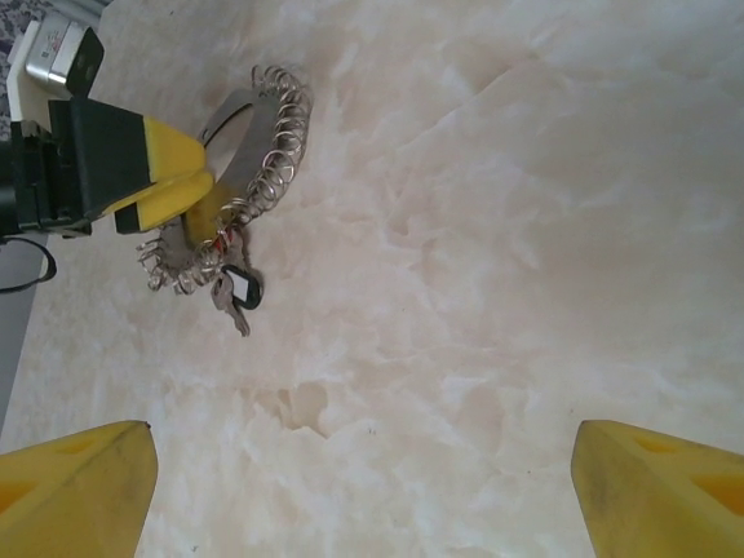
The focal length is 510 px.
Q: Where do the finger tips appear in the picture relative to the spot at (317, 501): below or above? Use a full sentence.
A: The finger tips appear above the spot at (317, 501) in the picture.
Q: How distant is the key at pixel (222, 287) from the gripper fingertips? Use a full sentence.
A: The key at pixel (222, 287) sits 0.265 metres from the gripper's fingertips.
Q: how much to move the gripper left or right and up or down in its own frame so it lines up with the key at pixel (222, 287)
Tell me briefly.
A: Go 0.093 metres to the left and 0.096 metres down.
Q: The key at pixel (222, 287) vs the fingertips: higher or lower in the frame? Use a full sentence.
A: In the frame, the key at pixel (222, 287) appears higher than the fingertips.
